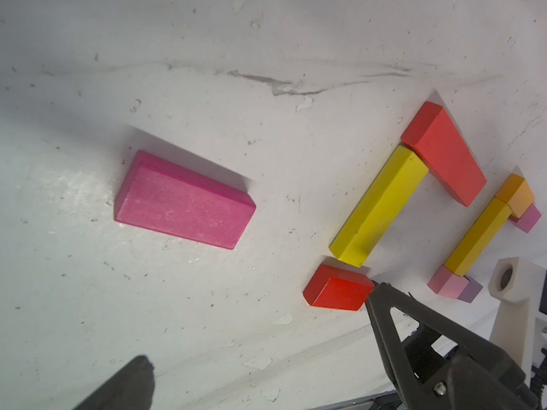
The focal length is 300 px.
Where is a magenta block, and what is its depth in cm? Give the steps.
Position in the image: (168, 200)
Opposite edges: (123, 183), (242, 231)
Apparent size = √((242 - 123)² + (231 - 183)²) = 128 px
Real size ≈ 6.0 cm
Depth = focal length · real size / apparent size = 300 · 6.0 / 128 = 14.1 cm
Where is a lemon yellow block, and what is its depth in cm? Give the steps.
Position in the image: (389, 192)
Opposite edges: (341, 261), (416, 154)
Apparent size = √((416 - 341)² + (261 - 154)²) = 131 px
Real size ≈ 8.9 cm
Depth = focal length · real size / apparent size = 300 · 8.9 / 131 = 20.4 cm
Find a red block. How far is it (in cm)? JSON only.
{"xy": [431, 135], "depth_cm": 20.4}
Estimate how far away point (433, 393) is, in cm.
17.5
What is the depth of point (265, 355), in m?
0.255
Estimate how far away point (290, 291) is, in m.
0.232
